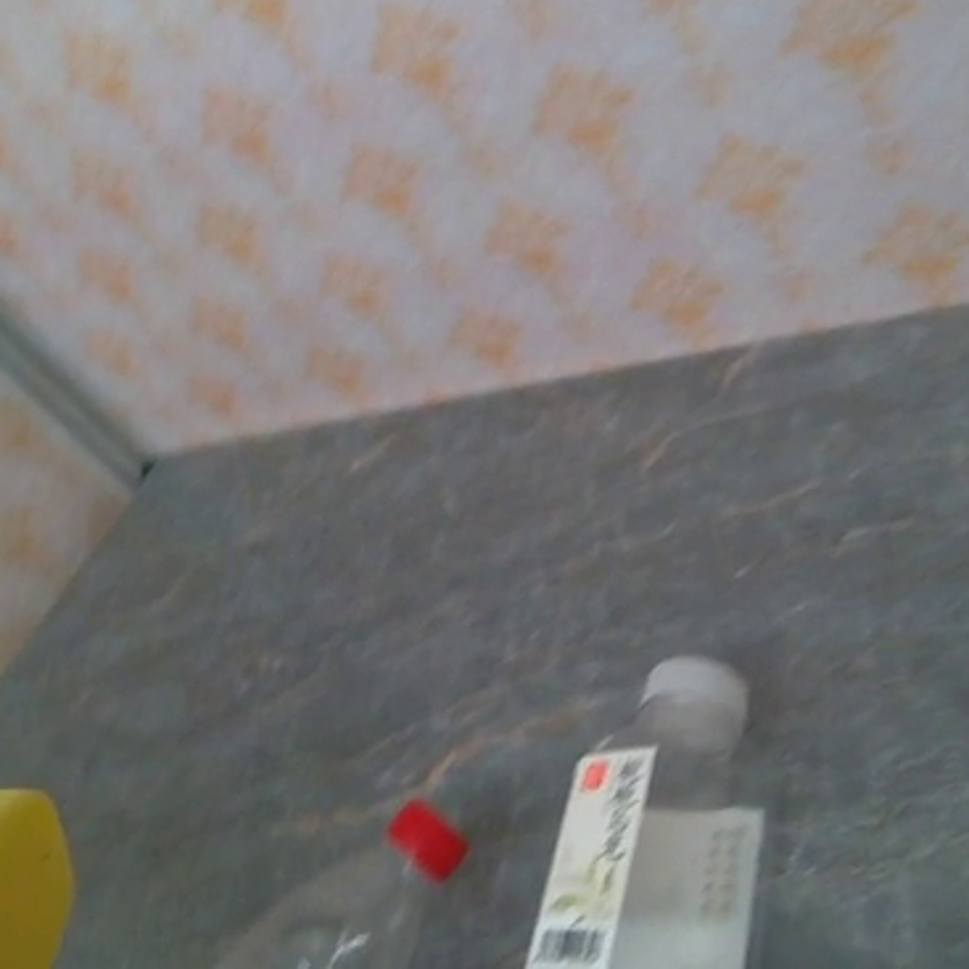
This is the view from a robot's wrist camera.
The side-to-side move that centers the gripper on the red-capped bottle at (315, 965) is 10 cm to the left.
Viewed through the wrist-mounted camera, the red-capped bottle at (315, 965) is displaced vertically from the gripper's boresight by 26 cm down.
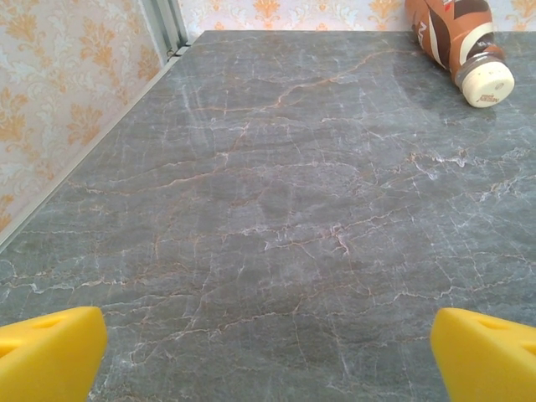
The side-to-side move that centers the gripper on the brown bottle at (456, 38) is 16 cm to the right.
Viewed through the wrist-mounted camera, the brown bottle at (456, 38) is displaced vertically from the gripper's boresight by 8 cm up.
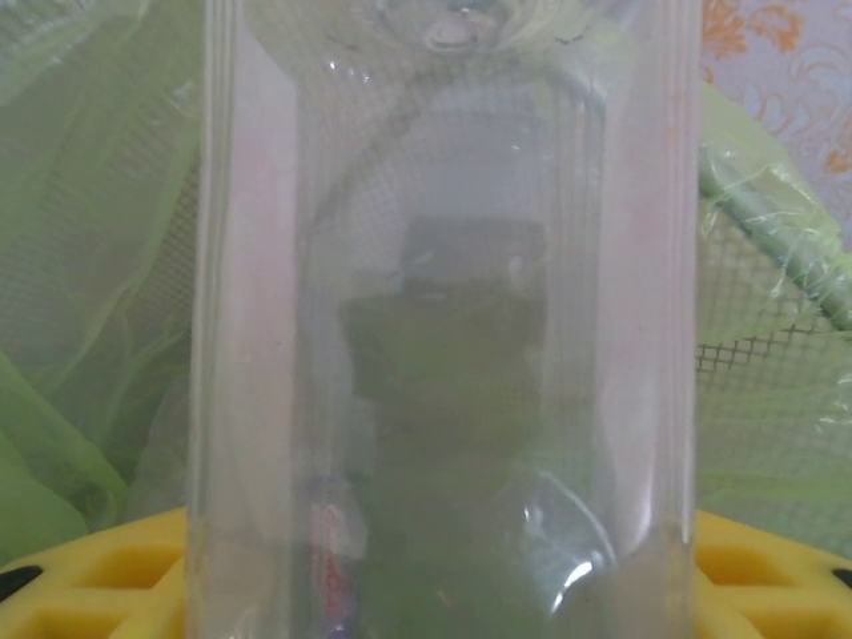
The side-to-side move that centers the gripper on the green bag at (93, 266) is 9 cm to the left.
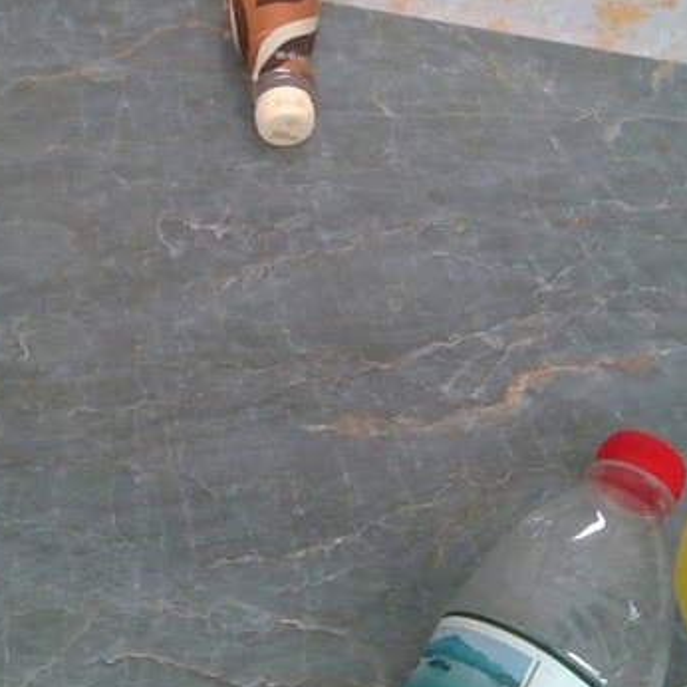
The side-to-side move that centers the gripper on the red-capped bottle at (558, 590) is 9 cm to the right.
